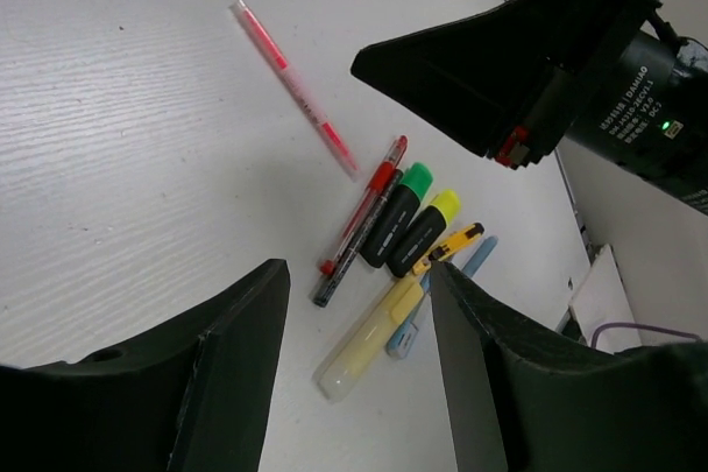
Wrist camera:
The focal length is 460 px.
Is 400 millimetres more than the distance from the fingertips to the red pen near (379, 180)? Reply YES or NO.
YES.
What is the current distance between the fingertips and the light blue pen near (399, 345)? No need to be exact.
About 23 centimetres from the light blue pen near (399, 345).
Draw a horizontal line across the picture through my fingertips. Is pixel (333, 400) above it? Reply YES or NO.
NO.
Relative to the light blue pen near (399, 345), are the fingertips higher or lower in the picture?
The fingertips are higher in the picture.
